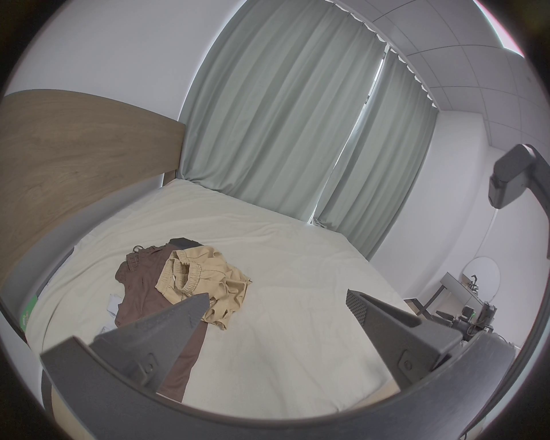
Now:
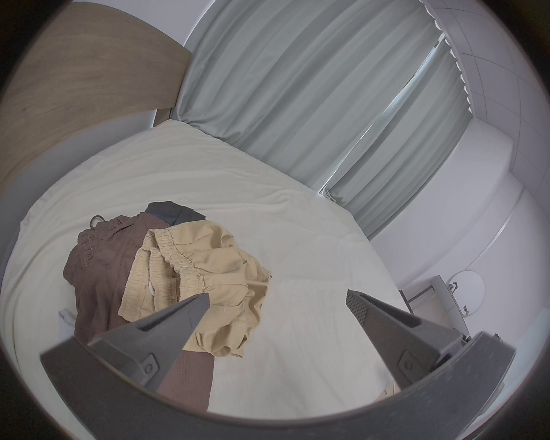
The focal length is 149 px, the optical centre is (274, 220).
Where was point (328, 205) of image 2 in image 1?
[317, 231]
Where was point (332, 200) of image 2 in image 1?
[322, 226]
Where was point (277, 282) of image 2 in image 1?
[258, 287]
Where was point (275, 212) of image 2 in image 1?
[261, 242]
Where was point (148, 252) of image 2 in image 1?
[172, 260]
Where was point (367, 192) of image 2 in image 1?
[354, 213]
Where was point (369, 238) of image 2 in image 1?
[369, 254]
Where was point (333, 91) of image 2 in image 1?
[299, 136]
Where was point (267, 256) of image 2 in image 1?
[252, 271]
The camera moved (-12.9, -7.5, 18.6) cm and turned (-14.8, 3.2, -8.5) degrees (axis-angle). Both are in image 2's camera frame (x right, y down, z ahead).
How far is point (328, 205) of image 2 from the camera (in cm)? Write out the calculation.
Match in image 1: (317, 231)
Lens distortion: small
With the camera's turn undone = (317, 231) rotated by (14.8, -3.2, 8.5) degrees = (309, 198)
Parallax in x = 309 - 328 = -19 px
Pixels from centre = 309 - 274 = 35 px
Depth = (focal length * move right - pixels from centre * move ahead) / parallax = (149 * (-12.9) - 35 * 18.6) / (-19) = (-1922.1 - 651) / (-19) = -2573.1 / (-19) = 135.4 cm
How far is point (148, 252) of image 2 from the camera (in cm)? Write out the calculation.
Match in image 1: (172, 260)
Lens distortion: too large to triangulate
Depth ~ 19.2 cm
